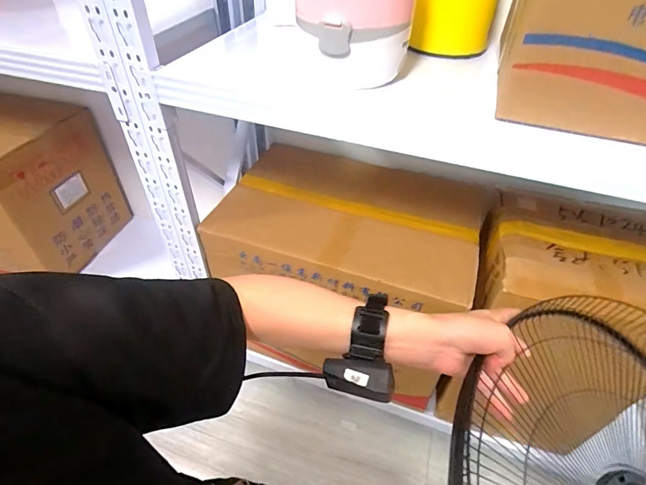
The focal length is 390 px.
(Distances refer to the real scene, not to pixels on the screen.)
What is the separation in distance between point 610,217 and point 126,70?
0.939 meters

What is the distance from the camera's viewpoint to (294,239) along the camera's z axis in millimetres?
795

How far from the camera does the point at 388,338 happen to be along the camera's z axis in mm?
395

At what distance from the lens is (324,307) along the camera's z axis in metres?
0.415

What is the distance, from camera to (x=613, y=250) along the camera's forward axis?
28.21 inches

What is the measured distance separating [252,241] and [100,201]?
0.880 meters

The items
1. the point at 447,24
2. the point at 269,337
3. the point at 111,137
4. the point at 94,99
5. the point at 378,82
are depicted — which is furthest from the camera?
the point at 111,137

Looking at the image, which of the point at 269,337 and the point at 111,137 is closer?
the point at 269,337

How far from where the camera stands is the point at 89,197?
4.397 feet

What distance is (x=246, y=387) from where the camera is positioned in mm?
1157

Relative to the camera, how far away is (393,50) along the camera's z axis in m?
0.538

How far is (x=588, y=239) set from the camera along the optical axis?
741 mm

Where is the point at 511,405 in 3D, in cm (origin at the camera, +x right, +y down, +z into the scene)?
(20.9, 18.0, 42.7)

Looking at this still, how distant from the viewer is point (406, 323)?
0.392 m

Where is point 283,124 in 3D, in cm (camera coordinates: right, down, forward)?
(-6.0, -18.1, 58.9)

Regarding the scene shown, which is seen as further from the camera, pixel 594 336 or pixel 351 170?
pixel 351 170

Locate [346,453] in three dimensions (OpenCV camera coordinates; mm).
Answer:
(65, 592, 1083)

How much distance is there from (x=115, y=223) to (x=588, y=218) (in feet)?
5.049

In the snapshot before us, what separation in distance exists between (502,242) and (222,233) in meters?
0.573

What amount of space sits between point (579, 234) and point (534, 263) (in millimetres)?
148

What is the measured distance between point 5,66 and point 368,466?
1.245 m

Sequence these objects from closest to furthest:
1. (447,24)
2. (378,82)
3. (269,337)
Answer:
(269,337) < (378,82) < (447,24)

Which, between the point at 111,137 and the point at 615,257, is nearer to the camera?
the point at 615,257
